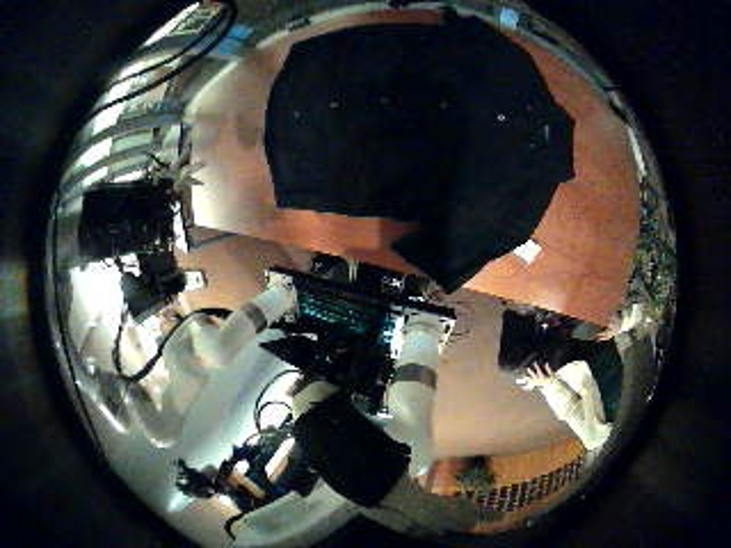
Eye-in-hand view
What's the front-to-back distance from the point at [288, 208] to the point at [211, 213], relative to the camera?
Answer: 13.5 centimeters.
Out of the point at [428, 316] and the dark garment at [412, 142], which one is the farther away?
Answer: The point at [428, 316].
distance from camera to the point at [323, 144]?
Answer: 26.6 centimeters.
